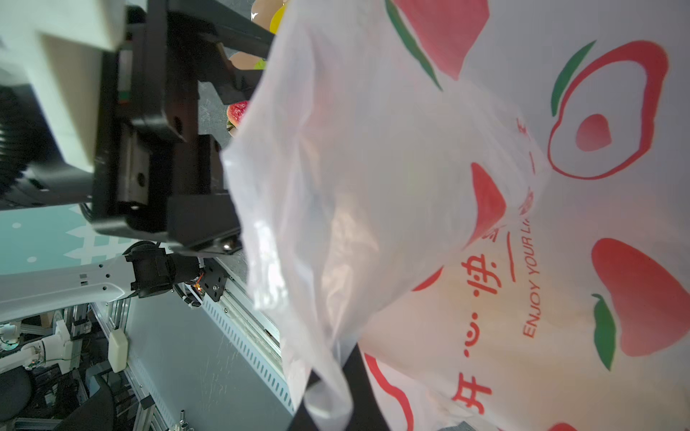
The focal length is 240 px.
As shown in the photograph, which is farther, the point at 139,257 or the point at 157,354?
the point at 157,354

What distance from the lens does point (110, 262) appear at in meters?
0.387

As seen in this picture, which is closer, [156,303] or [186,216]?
[186,216]

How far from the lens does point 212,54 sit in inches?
5.38

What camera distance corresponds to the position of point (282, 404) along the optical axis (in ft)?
1.422

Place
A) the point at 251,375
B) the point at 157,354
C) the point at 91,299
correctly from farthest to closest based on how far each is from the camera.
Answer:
the point at 157,354
the point at 251,375
the point at 91,299

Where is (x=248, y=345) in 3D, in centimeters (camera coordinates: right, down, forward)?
(-18.2, 25.7, 47.9)

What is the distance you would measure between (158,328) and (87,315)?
0.649m

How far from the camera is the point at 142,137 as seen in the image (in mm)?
110

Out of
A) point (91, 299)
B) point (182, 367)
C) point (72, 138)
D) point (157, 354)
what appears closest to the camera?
point (72, 138)

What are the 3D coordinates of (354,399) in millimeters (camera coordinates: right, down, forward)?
(4, 46, 61)

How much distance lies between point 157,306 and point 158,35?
0.780m

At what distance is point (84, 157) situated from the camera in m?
0.099

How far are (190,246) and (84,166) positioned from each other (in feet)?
0.176

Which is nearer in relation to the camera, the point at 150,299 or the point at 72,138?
the point at 72,138

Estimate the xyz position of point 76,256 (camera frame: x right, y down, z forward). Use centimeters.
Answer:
(-66.6, 11.8, 60.8)

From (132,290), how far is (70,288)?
0.241ft

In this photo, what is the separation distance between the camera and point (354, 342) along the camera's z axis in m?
0.072

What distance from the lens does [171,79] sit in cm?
11.1

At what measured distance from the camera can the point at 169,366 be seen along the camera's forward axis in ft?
2.100

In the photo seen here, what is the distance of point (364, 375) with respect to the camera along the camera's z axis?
0.213 ft

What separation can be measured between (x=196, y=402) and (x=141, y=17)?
0.741 m

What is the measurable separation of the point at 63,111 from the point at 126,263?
0.419m
